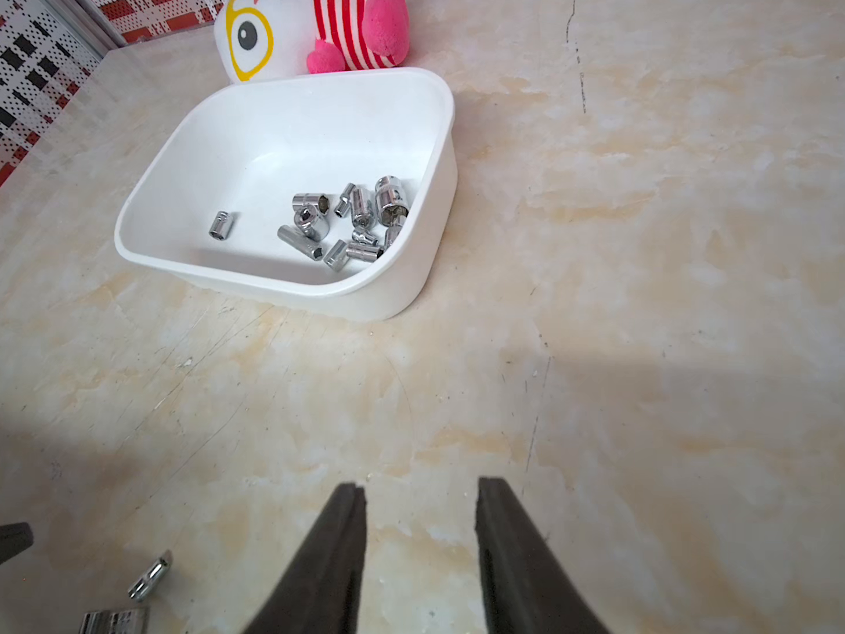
<question>Forward distance along the gripper's pointing direction, fingertips to the plush doll (cm)? No need to be exact.</question>
<answer>About 35 centimetres, forward only.</answer>
<question>What's the left/right, up/down, in/out move that gets the jaws onto the small socket located at 150,576 (cm)? No need to be exact.</question>
<answer>Go 15 centimetres to the left, 15 centimetres down and 7 centimetres forward.</answer>
<question>What is the lateral distance, with direction, from the gripper tips to the plush doll (cm)? No need to be exact.</question>
<answer>Approximately 13 centimetres to the left.</answer>
<question>How far is the lone socket located at 220,224 in front of your fingers, counting only the direction they point (cm)? No need to be exact.</question>
<answer>26 centimetres.</answer>
<question>What's the remaining forward stroke to the white storage box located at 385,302 (cm)? No need to be exact.</question>
<answer>Approximately 14 centimetres.</answer>
<question>Gripper pointing at the white storage box with under 1 centimetre of offset from its axis? Return a boolean.</question>
<answer>false</answer>
